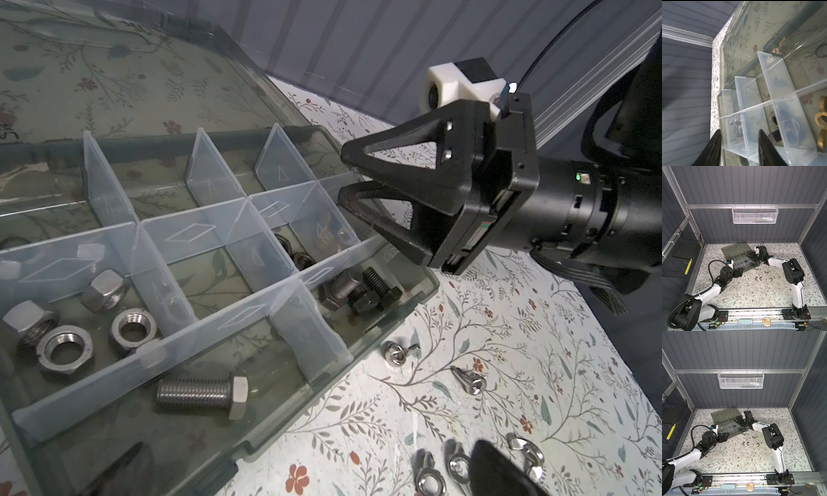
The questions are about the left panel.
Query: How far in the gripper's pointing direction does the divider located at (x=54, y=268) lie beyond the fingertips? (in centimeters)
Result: 8.2 cm.
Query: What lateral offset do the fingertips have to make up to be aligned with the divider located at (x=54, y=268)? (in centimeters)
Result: Left: 12.8 cm.
